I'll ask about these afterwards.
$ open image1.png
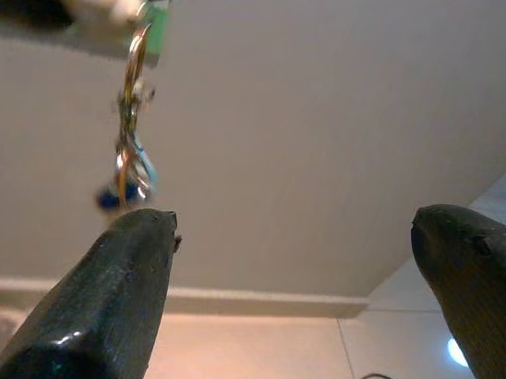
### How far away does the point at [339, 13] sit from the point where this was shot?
421 mm.

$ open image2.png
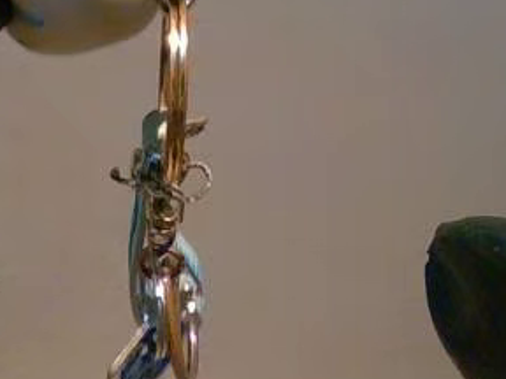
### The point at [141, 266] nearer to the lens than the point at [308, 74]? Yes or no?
Yes.

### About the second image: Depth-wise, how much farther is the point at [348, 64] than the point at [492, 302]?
413 mm.

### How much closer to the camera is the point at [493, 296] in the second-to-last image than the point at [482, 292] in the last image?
25 mm.

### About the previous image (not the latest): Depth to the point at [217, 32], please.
426 mm.

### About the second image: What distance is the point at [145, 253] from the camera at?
109 mm.

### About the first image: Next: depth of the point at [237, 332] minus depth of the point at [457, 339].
817 mm.

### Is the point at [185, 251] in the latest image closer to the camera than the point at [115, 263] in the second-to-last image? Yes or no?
No.

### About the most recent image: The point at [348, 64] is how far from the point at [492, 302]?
427 mm.

